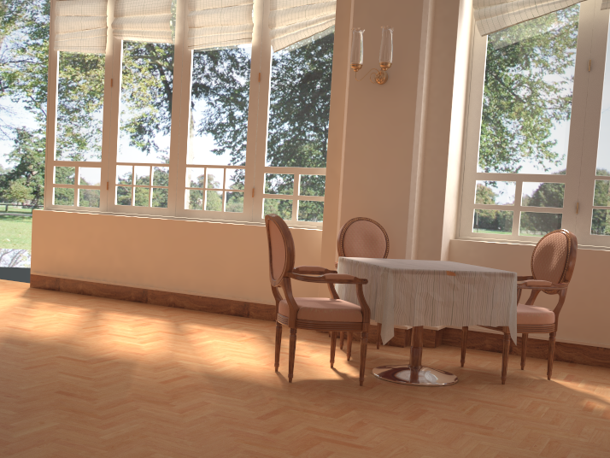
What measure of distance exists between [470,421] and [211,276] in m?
3.52

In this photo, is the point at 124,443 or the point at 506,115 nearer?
the point at 124,443

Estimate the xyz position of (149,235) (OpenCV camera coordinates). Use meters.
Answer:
(-1.45, 0.06, 7.00)

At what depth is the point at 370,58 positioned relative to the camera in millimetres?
5641

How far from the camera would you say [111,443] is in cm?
294

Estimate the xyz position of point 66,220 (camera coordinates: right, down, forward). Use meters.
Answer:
(-2.38, -0.08, 7.47)

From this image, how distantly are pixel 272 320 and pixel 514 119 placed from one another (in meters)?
2.52

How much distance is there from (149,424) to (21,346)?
6.07 ft

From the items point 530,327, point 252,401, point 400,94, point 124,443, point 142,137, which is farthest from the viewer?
point 142,137

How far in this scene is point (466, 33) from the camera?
570cm

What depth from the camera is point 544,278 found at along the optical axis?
484 cm

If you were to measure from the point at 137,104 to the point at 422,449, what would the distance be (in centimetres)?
508

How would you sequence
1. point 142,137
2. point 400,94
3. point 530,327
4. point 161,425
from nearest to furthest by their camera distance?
point 161,425 < point 530,327 < point 400,94 < point 142,137

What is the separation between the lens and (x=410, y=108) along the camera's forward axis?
5.50 metres

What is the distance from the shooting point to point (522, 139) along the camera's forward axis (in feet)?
18.5

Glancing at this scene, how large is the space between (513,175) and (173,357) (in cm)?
282

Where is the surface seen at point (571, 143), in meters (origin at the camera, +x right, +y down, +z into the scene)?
(1.89, -0.60, 5.49)

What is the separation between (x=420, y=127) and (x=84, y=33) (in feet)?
12.5

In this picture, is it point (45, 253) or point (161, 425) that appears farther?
point (45, 253)

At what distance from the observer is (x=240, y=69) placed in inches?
265

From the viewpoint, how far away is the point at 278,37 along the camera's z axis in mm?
6516

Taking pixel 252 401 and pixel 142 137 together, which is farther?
pixel 142 137

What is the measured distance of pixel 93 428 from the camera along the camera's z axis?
3.11m
